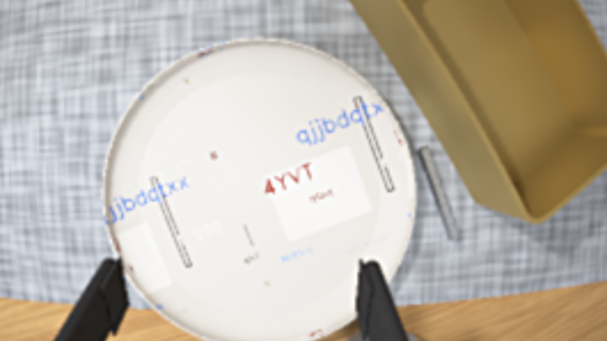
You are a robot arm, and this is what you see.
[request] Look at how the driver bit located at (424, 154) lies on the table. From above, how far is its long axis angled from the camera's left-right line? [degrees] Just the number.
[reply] 68
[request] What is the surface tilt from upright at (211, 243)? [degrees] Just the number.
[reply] 90
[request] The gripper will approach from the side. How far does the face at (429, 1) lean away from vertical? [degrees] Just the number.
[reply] 90
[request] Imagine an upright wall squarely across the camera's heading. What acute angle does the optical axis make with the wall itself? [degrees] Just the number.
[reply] 4
